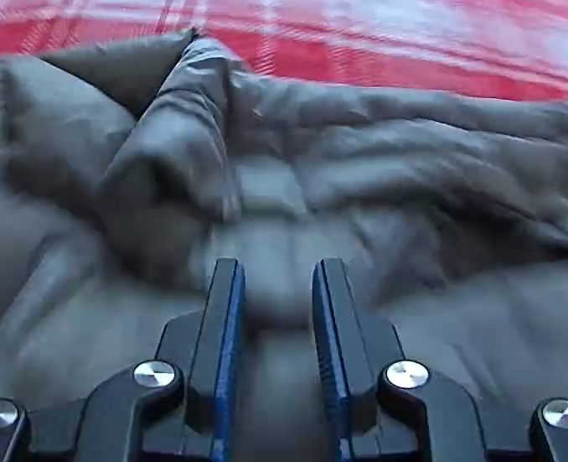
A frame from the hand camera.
<question>grey puffer jacket visible? Yes or no?</question>
<answer>yes</answer>
<question>From the camera, how far is pixel (234, 69)? Tell me briefly.</question>
<answer>161 mm.</answer>
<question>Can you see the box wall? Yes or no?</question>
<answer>no</answer>
